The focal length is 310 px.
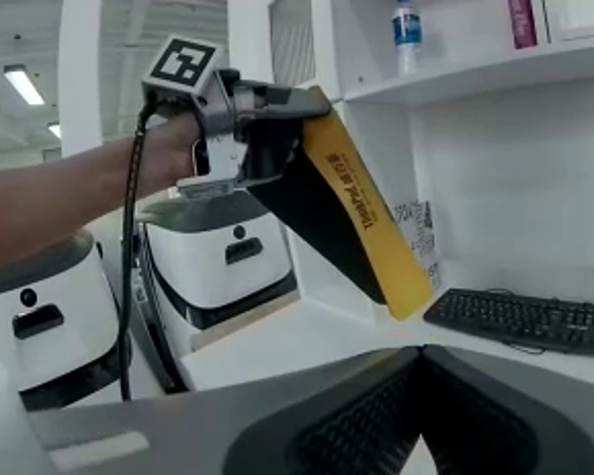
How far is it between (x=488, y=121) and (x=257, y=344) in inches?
30.10

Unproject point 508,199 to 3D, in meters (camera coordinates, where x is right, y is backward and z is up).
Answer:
(0.485, -0.600, 0.083)

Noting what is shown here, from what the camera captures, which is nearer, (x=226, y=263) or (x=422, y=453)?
(x=422, y=453)

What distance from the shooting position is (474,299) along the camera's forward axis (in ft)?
2.068

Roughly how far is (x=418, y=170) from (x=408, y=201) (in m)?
0.128

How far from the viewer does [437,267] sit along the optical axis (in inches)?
30.52

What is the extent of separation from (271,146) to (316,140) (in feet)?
0.175

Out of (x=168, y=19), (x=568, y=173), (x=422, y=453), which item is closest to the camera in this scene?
(x=422, y=453)

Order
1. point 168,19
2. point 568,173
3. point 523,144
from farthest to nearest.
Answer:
point 168,19 > point 523,144 > point 568,173

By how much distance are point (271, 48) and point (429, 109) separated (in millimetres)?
446

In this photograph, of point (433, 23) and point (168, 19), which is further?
point (168, 19)

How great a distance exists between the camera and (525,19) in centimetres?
31.8

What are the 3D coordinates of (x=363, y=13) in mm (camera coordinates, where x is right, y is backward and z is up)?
(112, -595, 506)

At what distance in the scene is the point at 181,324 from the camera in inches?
51.15

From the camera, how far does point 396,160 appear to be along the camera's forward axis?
704mm

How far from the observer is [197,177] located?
1.028ft

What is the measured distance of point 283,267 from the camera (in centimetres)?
146.2

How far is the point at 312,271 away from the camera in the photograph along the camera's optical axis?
0.888 meters

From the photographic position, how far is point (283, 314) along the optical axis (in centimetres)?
88.2

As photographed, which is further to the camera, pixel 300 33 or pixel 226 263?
pixel 226 263

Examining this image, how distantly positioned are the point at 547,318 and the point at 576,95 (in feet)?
1.572

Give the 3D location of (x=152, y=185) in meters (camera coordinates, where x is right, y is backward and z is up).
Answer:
(-0.149, -0.331, 0.049)

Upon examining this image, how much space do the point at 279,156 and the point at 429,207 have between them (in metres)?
0.507
